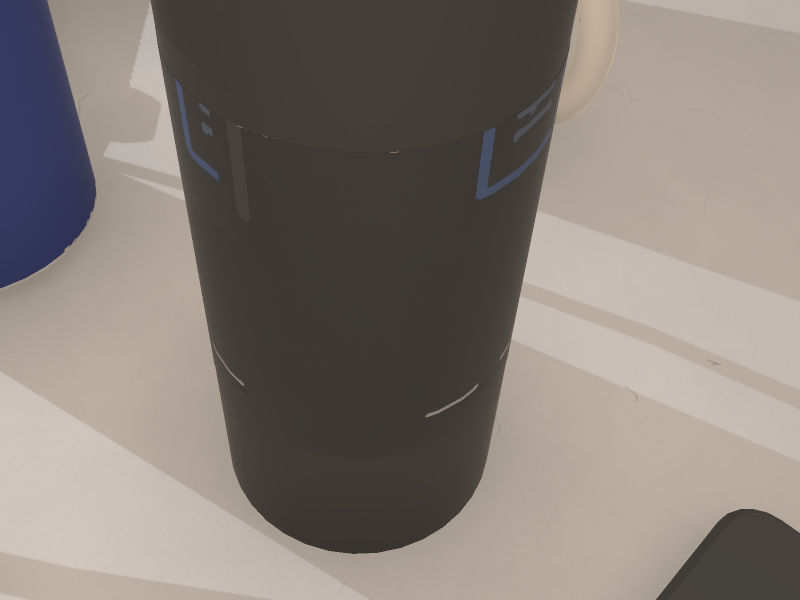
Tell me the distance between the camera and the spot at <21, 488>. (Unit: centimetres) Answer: Roughly 22.5 cm
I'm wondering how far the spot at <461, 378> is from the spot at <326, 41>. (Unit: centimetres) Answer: Roughly 7.8 cm
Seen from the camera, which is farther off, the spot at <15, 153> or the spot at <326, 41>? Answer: The spot at <15, 153>
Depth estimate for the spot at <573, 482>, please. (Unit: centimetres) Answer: Roughly 23.1 cm
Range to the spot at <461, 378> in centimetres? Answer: Roughly 17.8 cm
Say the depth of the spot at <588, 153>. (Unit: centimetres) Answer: Roughly 30.2 cm
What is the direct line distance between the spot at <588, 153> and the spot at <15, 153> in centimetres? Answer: Roughly 16.0 cm
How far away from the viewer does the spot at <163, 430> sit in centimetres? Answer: Roughly 23.6 cm
